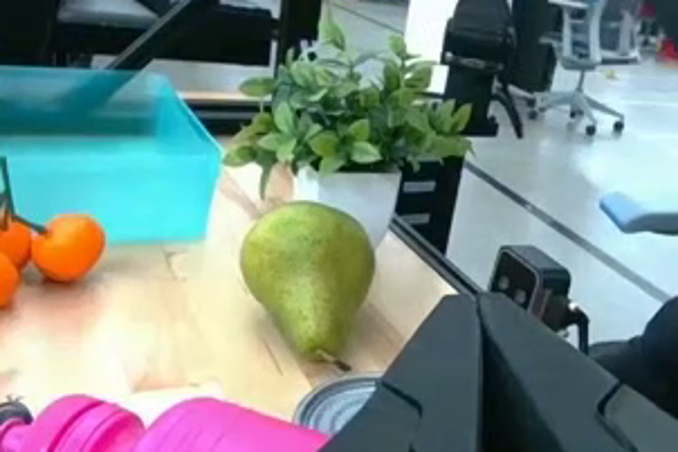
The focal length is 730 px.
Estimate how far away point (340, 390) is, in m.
0.328
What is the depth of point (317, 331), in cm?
39.6
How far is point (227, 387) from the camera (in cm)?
37.6
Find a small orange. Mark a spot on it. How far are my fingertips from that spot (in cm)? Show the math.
Where the fingertips would meet: at (477, 320), depth ≈ 11.0 cm
Small orange: at (68, 246), depth ≈ 43.6 cm
Forward = object depth - fingertip depth = 43.6 - 11.0 = 32.6 cm
Right of the fingertips ≈ -21.6 cm
Down from the fingertips ≈ 1.3 cm
Total distance = √(forward² + right² + down²) = √(32.6² + (-21.6)² + 1.3²) = 39.1 cm
